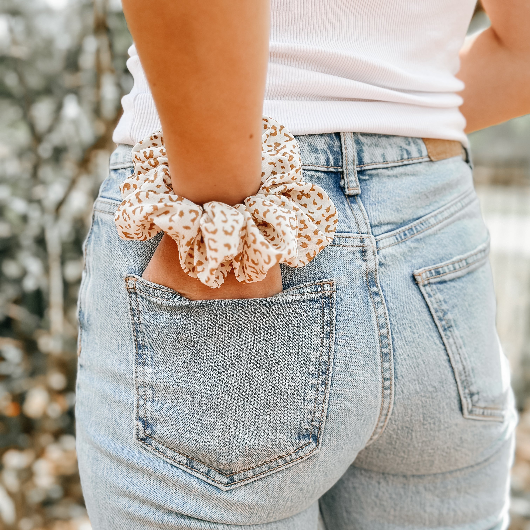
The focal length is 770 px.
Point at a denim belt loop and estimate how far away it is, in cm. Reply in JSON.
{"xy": [349, 164], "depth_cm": 57.9}
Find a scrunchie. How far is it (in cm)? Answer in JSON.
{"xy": [226, 226], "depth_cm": 49.4}
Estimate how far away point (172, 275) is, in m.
0.535
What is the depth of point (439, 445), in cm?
60.5
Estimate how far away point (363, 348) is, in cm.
55.2
